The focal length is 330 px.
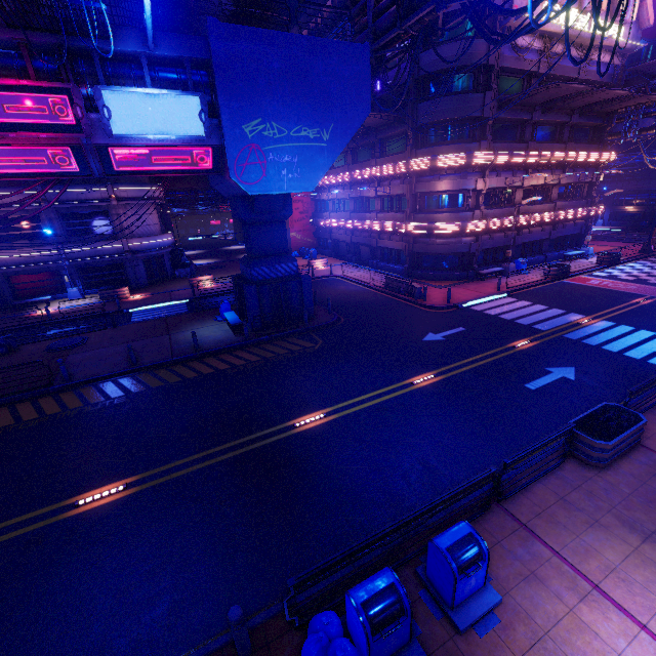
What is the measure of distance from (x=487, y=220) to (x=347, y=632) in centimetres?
2657

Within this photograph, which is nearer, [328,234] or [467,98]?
[467,98]

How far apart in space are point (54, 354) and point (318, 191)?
3350cm

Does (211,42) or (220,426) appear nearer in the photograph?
(220,426)

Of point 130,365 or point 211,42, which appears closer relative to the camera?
point 211,42

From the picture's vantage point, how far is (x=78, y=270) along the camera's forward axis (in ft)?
98.1

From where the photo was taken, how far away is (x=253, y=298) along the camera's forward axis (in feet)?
61.3

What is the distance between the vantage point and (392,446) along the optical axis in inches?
395

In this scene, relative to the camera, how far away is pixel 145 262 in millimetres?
32531

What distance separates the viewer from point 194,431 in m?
11.3

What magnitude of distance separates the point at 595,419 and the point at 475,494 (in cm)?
421

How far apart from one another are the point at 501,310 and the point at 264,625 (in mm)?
20139

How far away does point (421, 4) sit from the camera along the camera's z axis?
1416 cm

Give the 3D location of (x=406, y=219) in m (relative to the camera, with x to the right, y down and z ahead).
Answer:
(6.61, -9.11, 27.64)

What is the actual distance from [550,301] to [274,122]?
779 inches

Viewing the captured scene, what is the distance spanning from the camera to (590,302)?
20859 millimetres

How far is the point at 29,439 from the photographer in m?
11.4

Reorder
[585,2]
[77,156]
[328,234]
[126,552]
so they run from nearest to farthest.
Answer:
[126,552] < [77,156] < [585,2] < [328,234]

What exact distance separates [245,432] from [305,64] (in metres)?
15.4

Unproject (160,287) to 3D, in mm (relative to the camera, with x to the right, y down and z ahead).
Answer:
(-16230, -3921, 31766)

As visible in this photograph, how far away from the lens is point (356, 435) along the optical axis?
34.8 feet

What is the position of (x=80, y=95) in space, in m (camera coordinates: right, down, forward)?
(-8.46, -7.94, 11.21)

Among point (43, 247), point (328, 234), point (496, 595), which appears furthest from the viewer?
point (328, 234)
